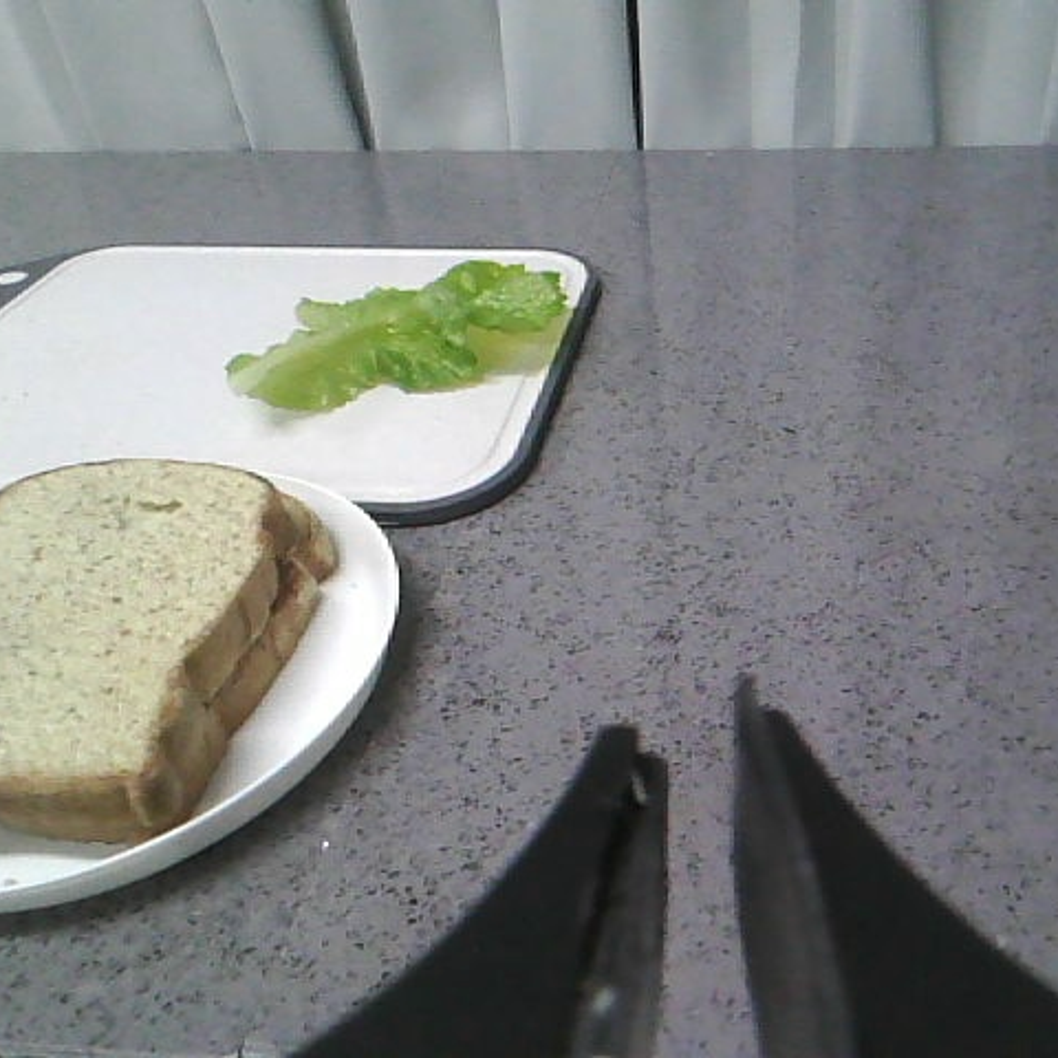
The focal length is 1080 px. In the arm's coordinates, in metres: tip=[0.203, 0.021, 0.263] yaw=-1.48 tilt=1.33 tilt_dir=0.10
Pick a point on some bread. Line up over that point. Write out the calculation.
Bread: at (98, 607)
Going straight down, the gripper lands at: (702, 801)
Gap right in the picture ≈ -0.180 m
Gap up in the picture ≈ 0.169 m
Picture right, in the arm's axes = (cos(yaw), sin(yaw)) = (cos(-1.48), sin(-1.48)) = (0.091, -0.996)
Picture up, in the arm's axes = (-sin(yaw), cos(yaw)) = (0.996, 0.091)
Move = gap right * picture right + gap up * picture up = -0.180 * (0.091, -0.996) + 0.169 * (0.996, 0.091) = (0.152, 0.195) m
Goal = tip + move = (0.203, 0.021) + (0.152, 0.195) = (0.355, 0.216) m
Length of the move = sqrt(0.152^2 + 0.195^2) = 0.247 m
Lined up before moving (within 0.02 m)? 0.247 >= 0.02, so no
